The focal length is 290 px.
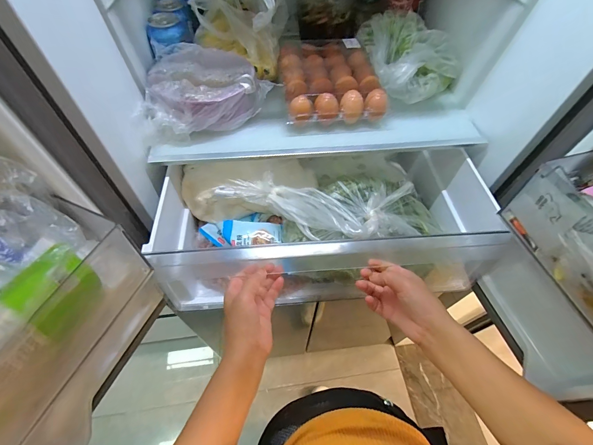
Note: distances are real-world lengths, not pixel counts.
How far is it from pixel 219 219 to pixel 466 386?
455 mm

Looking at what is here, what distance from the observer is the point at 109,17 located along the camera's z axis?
15.11 inches

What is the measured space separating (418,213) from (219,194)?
400 millimetres

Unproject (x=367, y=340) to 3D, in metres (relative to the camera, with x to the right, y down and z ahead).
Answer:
(0.319, 0.532, 1.311)

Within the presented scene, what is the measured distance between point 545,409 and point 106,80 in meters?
0.631

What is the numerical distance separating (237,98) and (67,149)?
0.820 feet

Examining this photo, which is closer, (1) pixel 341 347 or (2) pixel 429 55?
(2) pixel 429 55

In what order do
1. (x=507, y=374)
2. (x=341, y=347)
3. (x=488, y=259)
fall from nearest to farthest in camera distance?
(x=507, y=374) → (x=488, y=259) → (x=341, y=347)

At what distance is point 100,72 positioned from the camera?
363 mm

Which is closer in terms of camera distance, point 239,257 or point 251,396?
point 251,396

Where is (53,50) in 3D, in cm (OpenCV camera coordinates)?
(-24.5, -17.4, 29.2)

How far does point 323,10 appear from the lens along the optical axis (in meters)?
0.627

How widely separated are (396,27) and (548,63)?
11.74 inches

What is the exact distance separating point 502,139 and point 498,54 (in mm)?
140

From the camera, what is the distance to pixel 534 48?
42.5 cm

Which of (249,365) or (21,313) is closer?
(21,313)

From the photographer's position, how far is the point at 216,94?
45.4 cm

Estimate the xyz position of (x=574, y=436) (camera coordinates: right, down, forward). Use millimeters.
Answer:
(270, 208, 281)

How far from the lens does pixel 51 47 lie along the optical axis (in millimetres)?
290

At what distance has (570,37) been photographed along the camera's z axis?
378mm

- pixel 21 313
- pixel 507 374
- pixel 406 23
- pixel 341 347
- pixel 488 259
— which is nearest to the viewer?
pixel 21 313

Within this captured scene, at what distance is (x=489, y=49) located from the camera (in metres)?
0.502

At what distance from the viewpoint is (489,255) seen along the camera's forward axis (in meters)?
0.524
